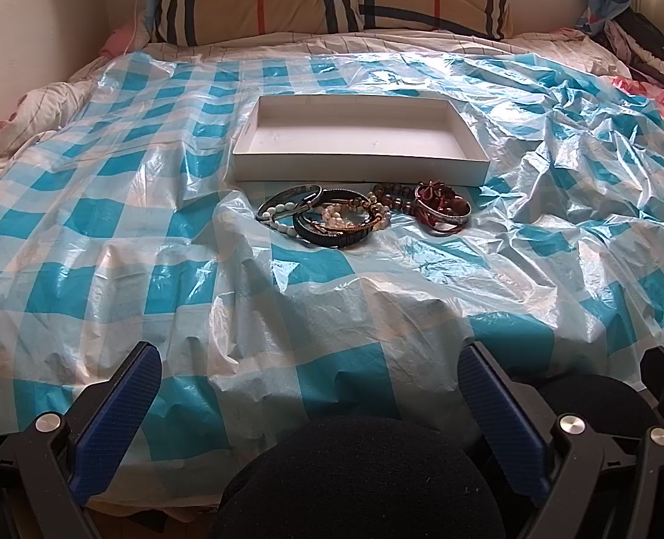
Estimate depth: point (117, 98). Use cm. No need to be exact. 64 centimeters or so.
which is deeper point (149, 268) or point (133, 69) Point (133, 69), by depth.
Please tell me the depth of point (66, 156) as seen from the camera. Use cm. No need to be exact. Its depth is about 44 centimeters.
